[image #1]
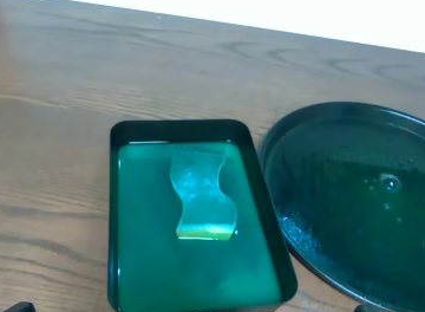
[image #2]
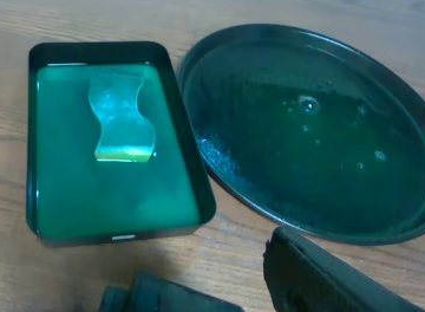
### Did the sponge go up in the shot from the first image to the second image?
yes

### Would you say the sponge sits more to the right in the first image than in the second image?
yes

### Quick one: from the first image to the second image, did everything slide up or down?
up

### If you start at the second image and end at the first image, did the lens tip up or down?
up

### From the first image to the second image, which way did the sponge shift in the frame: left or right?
left

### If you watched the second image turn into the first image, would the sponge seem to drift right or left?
right

